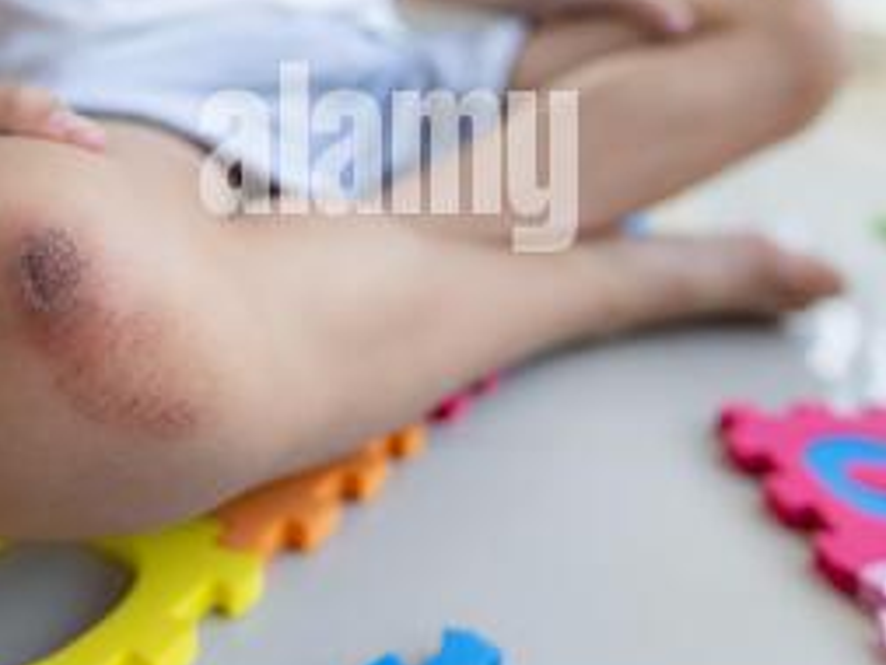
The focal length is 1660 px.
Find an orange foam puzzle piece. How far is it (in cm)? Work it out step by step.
Pixel: (313, 498)
Endpoints: (222, 544), (425, 439)
Apparent size = √((425 − 222)² + (544 − 439)²) = 229 px
Physical size ≈ 7.2 cm
Distance from the camera = focal length × physical size ÷ apparent size = 1660 × 7.2 ÷ 229 = 52.2 cm
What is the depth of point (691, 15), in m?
0.702
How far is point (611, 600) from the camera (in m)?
0.483
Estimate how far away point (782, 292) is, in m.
0.703
